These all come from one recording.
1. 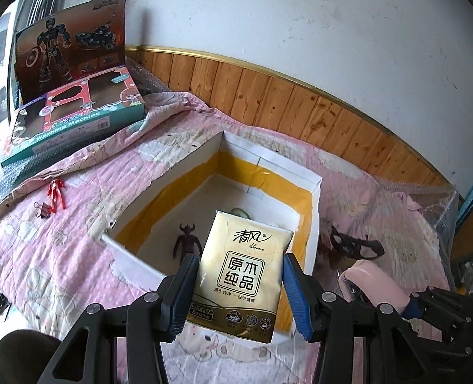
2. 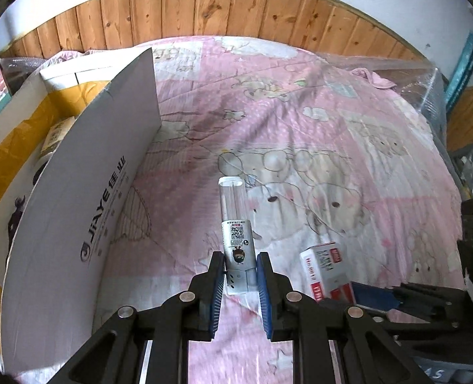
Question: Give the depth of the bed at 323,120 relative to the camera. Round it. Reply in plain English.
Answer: The bed at 323,120 sits 33 cm from the camera.

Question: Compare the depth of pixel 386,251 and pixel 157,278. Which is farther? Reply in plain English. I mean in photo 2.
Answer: Out of pixel 386,251 and pixel 157,278, the one further from the camera is pixel 386,251.

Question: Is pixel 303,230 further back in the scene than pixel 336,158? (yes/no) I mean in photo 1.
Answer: No

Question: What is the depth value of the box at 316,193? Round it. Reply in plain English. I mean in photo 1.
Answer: The camera sees the box at 316,193 at a depth of 37 cm.

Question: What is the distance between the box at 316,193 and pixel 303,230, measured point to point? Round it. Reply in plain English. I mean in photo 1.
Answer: Going straight from the box at 316,193 to pixel 303,230 covers 8 cm.

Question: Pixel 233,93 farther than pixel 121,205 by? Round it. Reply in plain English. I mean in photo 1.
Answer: The depth of pixel 233,93 exceeds that of pixel 121,205 by 33 cm.

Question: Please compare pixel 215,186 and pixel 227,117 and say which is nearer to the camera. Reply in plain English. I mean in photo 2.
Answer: The nearer to the camera, of pixel 215,186 and pixel 227,117, is pixel 215,186.

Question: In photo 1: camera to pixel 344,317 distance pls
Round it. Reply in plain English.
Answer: The distance from the camera to pixel 344,317 is 6 cm.

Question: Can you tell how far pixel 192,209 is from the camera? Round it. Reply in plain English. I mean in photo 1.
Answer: Pixel 192,209 is at a depth of 39 cm.

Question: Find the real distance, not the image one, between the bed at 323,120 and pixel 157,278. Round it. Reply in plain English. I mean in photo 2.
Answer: The real-world distance between the bed at 323,120 and pixel 157,278 is approximately 35 cm.

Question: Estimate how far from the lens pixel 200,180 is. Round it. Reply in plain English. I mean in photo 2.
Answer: Measured from the camera, pixel 200,180 is 23 cm away.

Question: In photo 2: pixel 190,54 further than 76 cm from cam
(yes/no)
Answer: No

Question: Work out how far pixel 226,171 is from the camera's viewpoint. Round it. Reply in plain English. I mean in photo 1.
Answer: The scene depth at pixel 226,171 is 46 cm.

